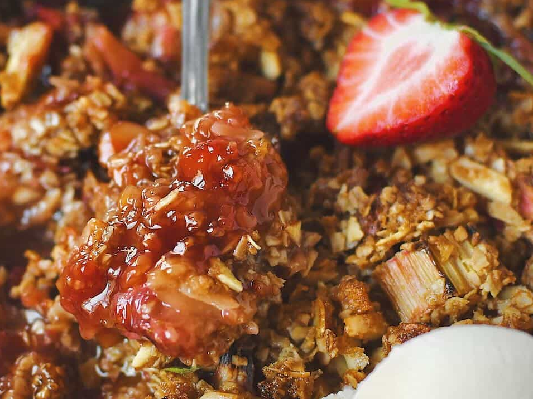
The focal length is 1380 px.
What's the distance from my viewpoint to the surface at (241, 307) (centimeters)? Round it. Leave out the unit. 29
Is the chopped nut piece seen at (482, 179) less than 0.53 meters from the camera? Yep
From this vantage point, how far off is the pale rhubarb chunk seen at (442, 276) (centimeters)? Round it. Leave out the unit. 31
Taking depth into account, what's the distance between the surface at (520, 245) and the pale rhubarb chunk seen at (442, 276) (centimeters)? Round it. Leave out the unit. 3
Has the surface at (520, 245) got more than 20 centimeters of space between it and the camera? Yep
